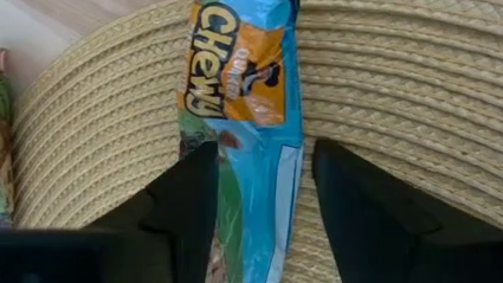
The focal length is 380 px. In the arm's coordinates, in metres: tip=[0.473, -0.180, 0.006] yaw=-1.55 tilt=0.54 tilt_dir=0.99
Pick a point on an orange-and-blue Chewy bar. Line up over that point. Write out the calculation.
Orange-and-blue Chewy bar: at (238, 77)
Going straight down, the gripper lands at: (270, 159)
Error right in the image ≈ -0.003 m
Error up in the image ≈ 0.024 m
Image right, in the arm's axes = (cos(yaw), sin(yaw)) = (cos(-1.55), sin(-1.55)) = (0.021, -1.000)
Image up, in the arm's axes = (-sin(yaw), cos(yaw)) = (1.000, 0.021)
Move = error right · image right + error up · image up = -0.003 · (0.021, -1.000) + 0.024 · (1.000, 0.021) = (0.024, 0.004) m
New position = tip + move = (0.473, -0.180) + (0.024, 0.004) = (0.497, -0.176) m
Length of the move = √(0.024² + 0.004²) = 0.024 m
Already lined up (within 0.02 m)? 0.024 ≥ 0.02, so no
